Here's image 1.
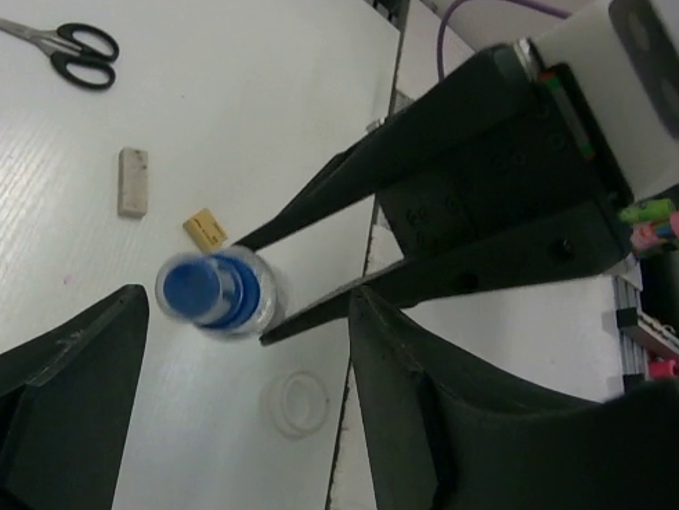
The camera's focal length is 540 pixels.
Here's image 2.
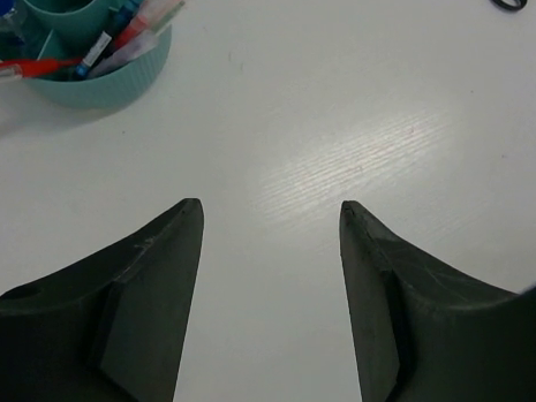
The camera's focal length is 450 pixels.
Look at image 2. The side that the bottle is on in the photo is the left.
